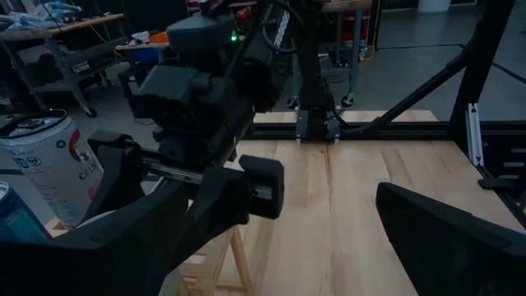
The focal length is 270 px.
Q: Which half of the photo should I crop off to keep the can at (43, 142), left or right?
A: right
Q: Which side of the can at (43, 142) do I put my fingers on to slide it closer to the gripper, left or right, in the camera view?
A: left
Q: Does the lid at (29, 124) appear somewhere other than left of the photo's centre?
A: no
